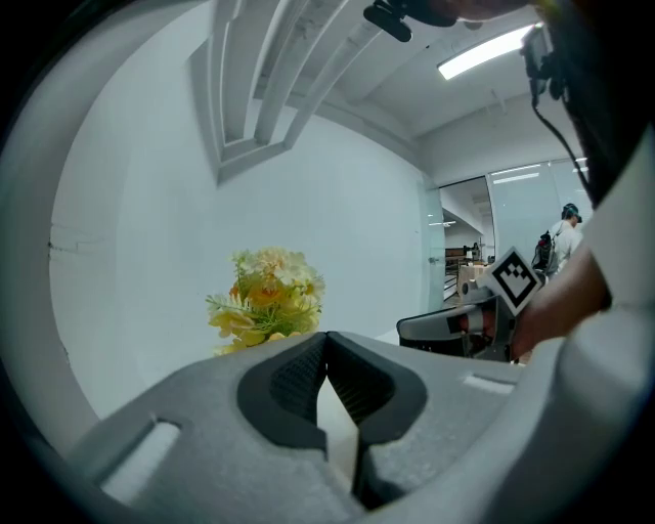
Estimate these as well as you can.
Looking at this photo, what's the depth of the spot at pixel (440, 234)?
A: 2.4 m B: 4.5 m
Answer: A
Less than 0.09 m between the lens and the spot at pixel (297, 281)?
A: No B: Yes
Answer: A
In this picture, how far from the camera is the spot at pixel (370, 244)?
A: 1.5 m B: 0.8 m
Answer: A
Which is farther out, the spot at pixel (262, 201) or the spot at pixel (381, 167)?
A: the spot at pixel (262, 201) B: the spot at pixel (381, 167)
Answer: B
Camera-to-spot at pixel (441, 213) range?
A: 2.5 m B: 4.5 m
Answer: A
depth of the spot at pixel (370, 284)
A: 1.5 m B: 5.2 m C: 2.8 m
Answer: A
